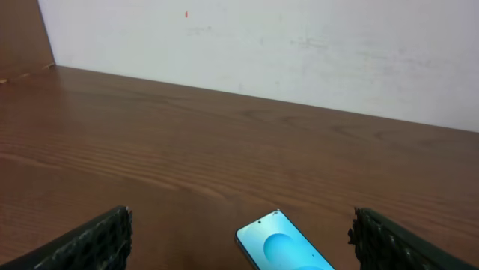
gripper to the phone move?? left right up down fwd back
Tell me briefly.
The move is 4.0cm right, 15.0cm down and 10.7cm forward.
